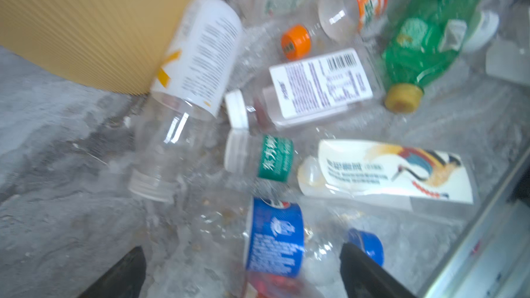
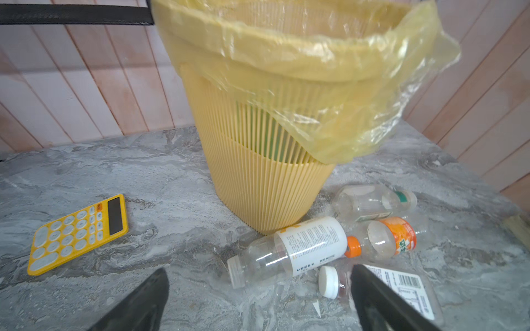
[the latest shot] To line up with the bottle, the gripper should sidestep right.
